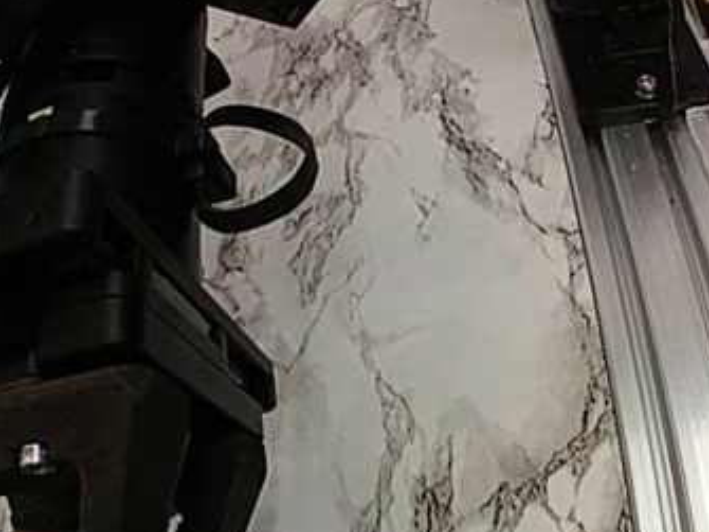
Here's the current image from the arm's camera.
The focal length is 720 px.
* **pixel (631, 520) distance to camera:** 21.0 cm
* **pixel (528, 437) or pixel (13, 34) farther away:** pixel (528, 437)
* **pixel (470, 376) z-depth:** 26.2 cm
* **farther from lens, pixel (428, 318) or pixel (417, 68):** pixel (417, 68)
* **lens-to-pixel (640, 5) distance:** 33.2 cm
